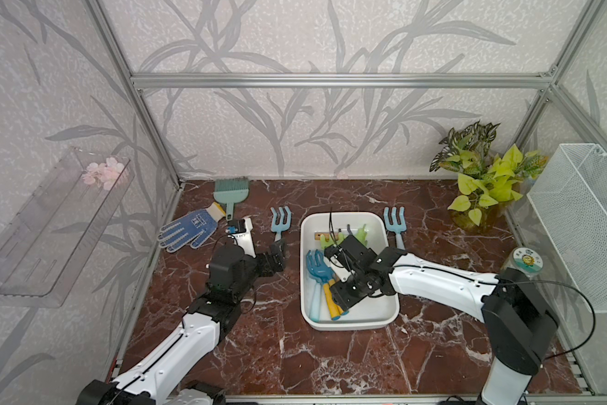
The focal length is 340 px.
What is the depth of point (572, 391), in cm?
79.6
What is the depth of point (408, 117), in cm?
108.3
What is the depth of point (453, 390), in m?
0.796
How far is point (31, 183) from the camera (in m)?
0.666
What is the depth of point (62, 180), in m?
0.744
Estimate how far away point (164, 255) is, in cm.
102.8
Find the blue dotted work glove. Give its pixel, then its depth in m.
(199, 224), 1.099 m
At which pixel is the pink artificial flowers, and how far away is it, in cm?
(104, 174), 78.3 cm
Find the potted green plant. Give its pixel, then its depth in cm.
(486, 180), 91.1 cm
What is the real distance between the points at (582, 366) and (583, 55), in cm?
80.1
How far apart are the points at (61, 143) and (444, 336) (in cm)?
101.2
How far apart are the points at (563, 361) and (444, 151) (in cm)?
61.8
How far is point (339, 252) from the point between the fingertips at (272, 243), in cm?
21.0
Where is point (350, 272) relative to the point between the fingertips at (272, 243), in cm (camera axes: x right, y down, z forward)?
18.6, 4.6, -13.0
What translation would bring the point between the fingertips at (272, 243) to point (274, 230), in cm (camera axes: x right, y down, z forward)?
-2.9, -2.0, 23.2
